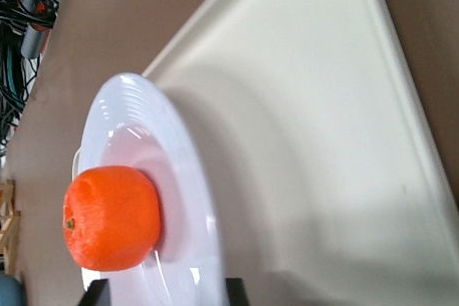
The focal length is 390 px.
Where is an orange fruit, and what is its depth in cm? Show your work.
Location: (110, 209)
Edge pixels: (111, 166), (111, 270)
Apparent size = 270 - 166 = 104 px
Real size: about 7.0 cm
Depth = focal length * real size / apparent size = 390 * 7.0 / 104 = 26.2 cm
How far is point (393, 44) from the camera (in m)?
0.131
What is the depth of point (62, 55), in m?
0.538
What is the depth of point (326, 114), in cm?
15.8
